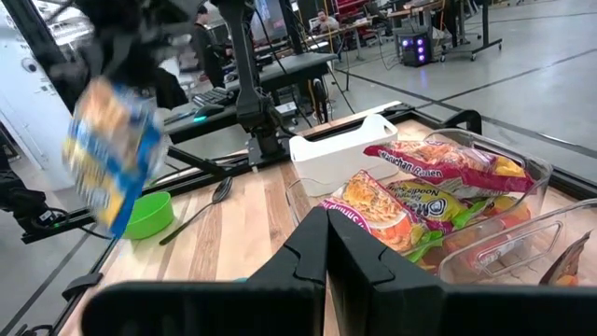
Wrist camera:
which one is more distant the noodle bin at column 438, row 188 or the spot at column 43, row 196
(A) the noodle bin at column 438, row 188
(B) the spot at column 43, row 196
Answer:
B
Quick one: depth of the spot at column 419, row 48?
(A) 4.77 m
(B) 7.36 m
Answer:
A
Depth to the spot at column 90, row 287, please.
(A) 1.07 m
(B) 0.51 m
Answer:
B
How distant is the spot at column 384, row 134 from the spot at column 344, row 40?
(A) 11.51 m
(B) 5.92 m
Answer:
B
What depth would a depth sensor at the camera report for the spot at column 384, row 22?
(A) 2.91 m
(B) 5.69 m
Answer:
B
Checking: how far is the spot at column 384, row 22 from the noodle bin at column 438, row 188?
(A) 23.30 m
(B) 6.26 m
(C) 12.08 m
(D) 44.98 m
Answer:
B
